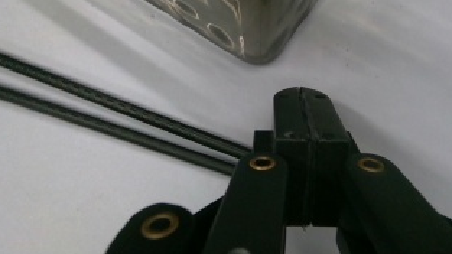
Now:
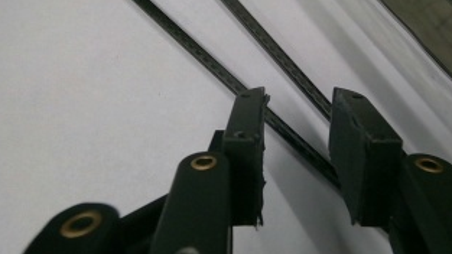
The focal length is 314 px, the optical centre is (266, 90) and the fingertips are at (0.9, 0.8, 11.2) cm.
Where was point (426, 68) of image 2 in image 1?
[145, 10]
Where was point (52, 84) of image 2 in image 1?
out of view
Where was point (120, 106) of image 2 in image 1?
out of view
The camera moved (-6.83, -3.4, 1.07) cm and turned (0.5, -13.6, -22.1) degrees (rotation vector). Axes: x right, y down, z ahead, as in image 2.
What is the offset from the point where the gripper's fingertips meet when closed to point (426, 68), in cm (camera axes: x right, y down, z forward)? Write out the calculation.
In image 1: (145, 10)
Lens distortion: small
Corrected for the turn = (145, 10) rotated by (-0.5, 13.6, 22.1) degrees = (259, -7)
Parallax in x = 259 - 426 = -167 px
Pixels from centre = 259 - 266 = -7 px
Depth = (focal length * move right - pixels from centre * move ahead) / parallax = (314 * (-6.83) - (-7) * 1.07) / (-167) = (-2144.62 - (-7.49)) / (-167) = -2137.13 / (-167) = 12.8 cm
Right of the camera = (x - centre x) * depth / focal length = (426 - 266) * 12.8 / 314 = 6.5 cm
Down from the camera = (y - centre y) * depth / focal length = (68 - 90) * 12.8 / 314 = -0.9 cm
Offset = (right, down, depth) - fingertips = (6.5, -0.9, 12.8) - (0.9, 0.8, 11.2) = (5.6, -1.7, 1.6) cm
Would the fingertips close on that exact spot? no
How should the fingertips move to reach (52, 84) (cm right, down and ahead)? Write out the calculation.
In image 1: out of view, so can't triangulate
Depth ≈ 14.0 cm
Right of the camera = (x - centre x) * depth / focal length = (52 - 266) * 14.0 / 314 = -9.5 cm
Down from the camera = (y - centre y) * depth / focal length = (84 - 90) * 14.0 / 314 = -0.3 cm
Offset = (right, down, depth) - fingertips = (-9.5, -0.3, 14.0) - (0.9, 0.8, 11.2) = (-10.4, -1.1, 2.8) cm
Would the fingertips close on that exact spot? no
